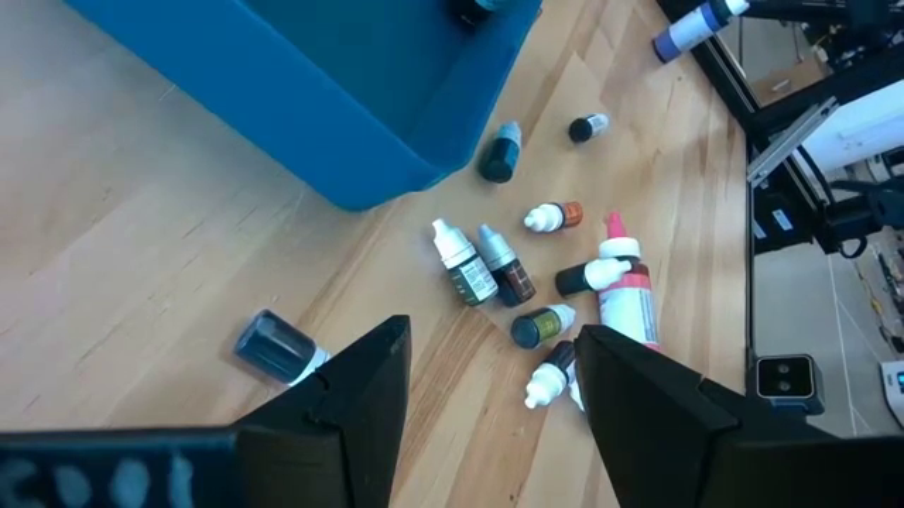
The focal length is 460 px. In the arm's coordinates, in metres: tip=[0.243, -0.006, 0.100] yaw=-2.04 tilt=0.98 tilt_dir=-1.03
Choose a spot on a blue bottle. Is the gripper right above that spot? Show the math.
Blue bottle: at (276, 346)
Going straight down, the gripper lands at: (312, 393)
Error right in the image ~ -0.023 m
Error up in the image ~ 0.013 m
Image right, in the arm's axes = (cos(yaw), sin(yaw)) = (cos(-2.04), sin(-2.04)) = (-0.452, -0.892)
Image up, in the arm's axes = (-sin(yaw), cos(yaw)) = (0.892, -0.452)
Move = error right * image right + error up * image up = -0.023 * (-0.452, -0.892) + 0.013 * (0.892, -0.452) = (0.022, 0.015) m
Target = tip + move = (0.243, -0.006) + (0.022, 0.015) = (0.265, 0.009) m
Distance to move = sqrt(0.022**2 + 0.015**2) = 0.027 m
Lined up (within 0.02 m)? 0.027 >= 0.02, so no
